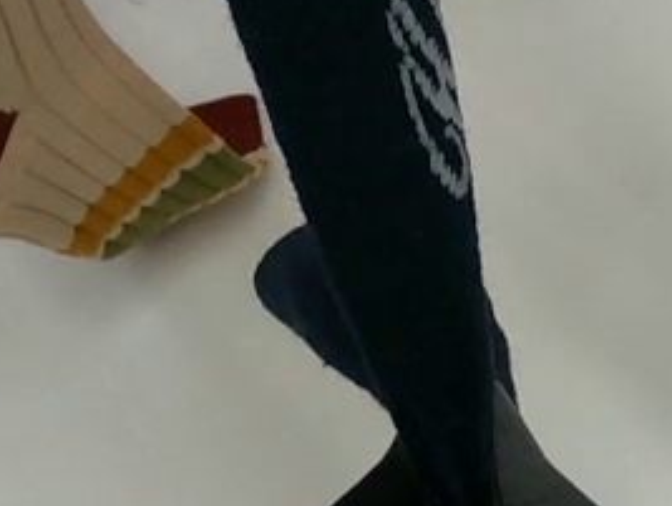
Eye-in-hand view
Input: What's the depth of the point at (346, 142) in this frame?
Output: 8.1 cm
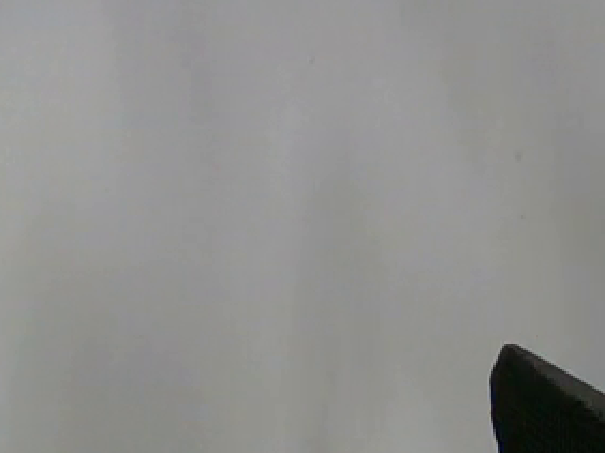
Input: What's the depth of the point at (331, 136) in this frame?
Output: 40.3 cm
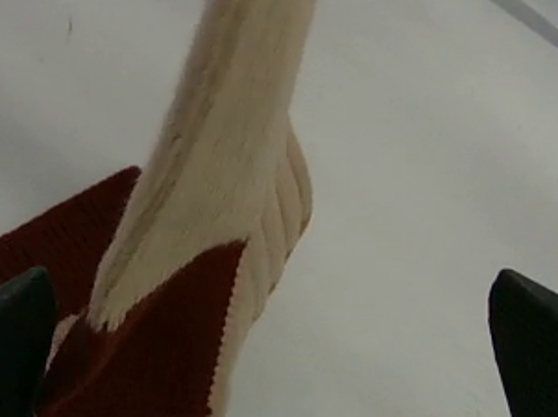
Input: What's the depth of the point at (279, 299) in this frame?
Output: 27.7 cm
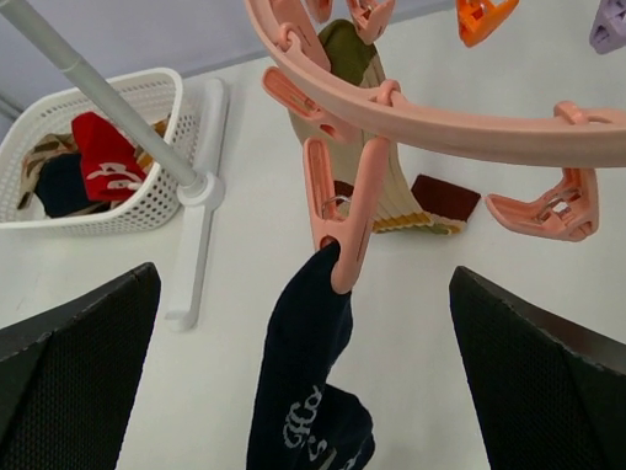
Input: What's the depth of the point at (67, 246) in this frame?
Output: 71.2 cm
